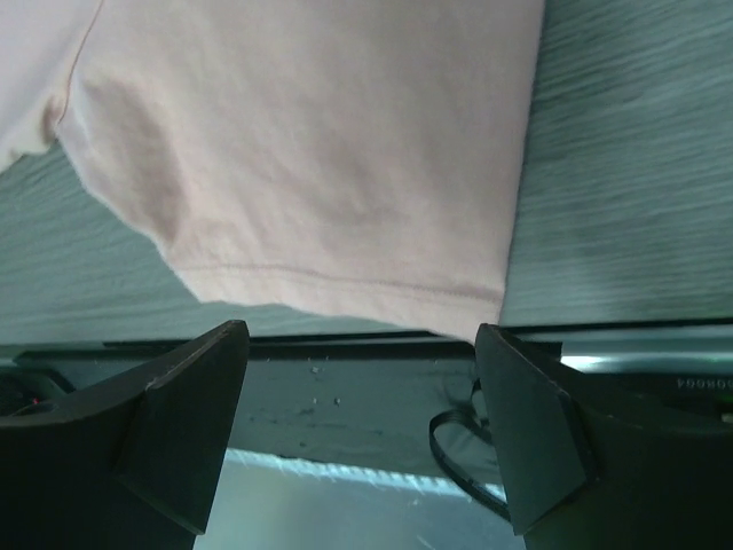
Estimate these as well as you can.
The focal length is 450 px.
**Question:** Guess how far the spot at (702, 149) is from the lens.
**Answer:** About 0.123 m

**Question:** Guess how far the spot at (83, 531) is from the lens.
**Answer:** About 0.069 m

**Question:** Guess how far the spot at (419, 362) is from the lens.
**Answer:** About 0.224 m

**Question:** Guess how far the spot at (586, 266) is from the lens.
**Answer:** About 0.158 m

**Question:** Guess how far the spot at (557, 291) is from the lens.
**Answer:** About 0.169 m

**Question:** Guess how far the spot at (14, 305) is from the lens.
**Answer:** About 0.369 m

